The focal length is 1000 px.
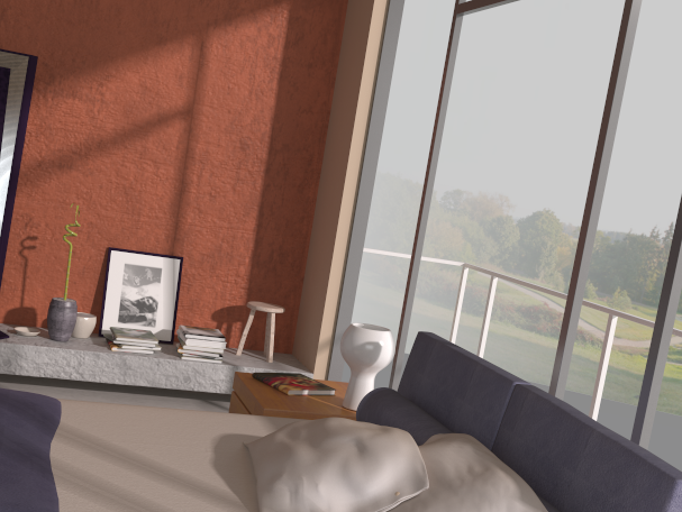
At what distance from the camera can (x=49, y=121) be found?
240 inches

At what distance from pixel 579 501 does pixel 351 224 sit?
3741 millimetres

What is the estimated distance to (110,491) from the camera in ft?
8.53

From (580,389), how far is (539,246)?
3.36 meters

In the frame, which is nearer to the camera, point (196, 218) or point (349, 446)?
point (349, 446)

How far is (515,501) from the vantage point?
94.1 inches

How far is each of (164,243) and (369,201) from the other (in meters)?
1.34

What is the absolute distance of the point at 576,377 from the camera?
22186mm

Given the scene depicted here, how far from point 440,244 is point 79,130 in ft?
58.2

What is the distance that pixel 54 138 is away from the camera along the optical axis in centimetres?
611

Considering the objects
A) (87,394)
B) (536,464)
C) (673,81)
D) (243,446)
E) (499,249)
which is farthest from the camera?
(499,249)

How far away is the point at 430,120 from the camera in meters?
23.5

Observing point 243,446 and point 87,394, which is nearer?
point 243,446

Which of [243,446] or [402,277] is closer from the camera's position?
[243,446]

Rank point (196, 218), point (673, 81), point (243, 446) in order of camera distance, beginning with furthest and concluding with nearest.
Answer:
point (673, 81)
point (196, 218)
point (243, 446)

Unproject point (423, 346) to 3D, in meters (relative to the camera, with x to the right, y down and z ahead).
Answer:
(0.30, 0.33, 3.67)

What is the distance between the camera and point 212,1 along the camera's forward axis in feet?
20.6

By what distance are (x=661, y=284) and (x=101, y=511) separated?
20.5m

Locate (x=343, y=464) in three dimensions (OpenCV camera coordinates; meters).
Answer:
(0.01, 0.56, 2.65)

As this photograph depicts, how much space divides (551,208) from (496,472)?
67.1ft

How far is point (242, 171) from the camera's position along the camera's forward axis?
644 cm

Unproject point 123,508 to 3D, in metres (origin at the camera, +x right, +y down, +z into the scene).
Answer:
(-0.55, 0.63, 2.49)

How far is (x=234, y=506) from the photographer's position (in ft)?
8.61
